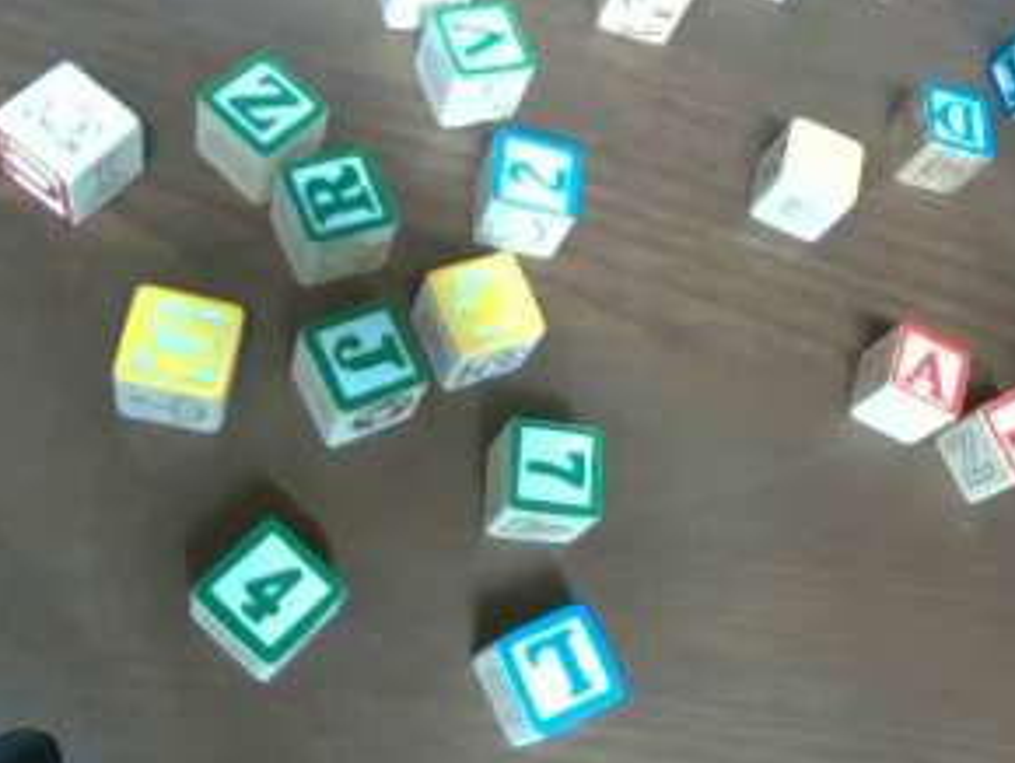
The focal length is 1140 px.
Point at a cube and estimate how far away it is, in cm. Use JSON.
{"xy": [180, 327], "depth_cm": 32.2}
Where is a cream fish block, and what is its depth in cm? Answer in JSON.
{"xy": [810, 166], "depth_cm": 42.3}
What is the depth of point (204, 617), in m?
0.303
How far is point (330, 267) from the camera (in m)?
0.363
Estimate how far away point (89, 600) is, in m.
0.316
